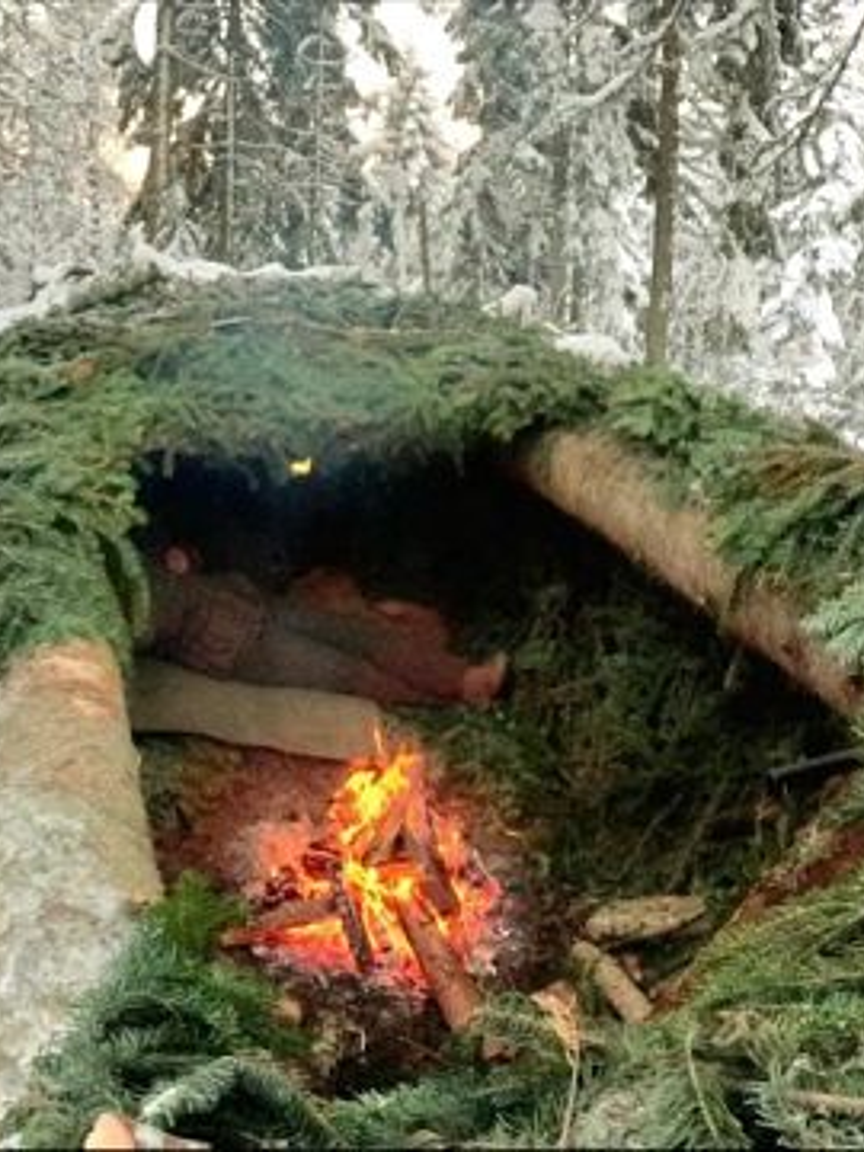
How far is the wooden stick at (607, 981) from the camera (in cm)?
443.4
